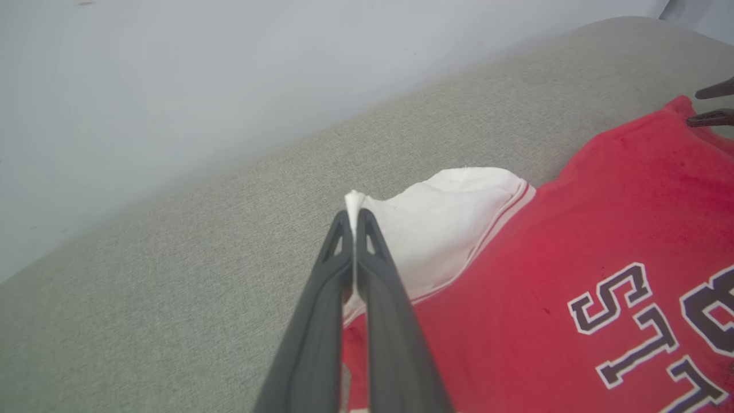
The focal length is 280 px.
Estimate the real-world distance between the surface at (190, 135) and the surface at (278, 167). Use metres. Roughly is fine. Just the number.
0.20
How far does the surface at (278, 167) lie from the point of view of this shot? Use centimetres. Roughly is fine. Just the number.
33
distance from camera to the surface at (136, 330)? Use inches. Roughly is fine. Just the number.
9
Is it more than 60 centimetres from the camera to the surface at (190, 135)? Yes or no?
no
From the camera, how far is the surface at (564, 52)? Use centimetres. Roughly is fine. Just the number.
41
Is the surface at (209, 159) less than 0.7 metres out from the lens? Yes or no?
yes
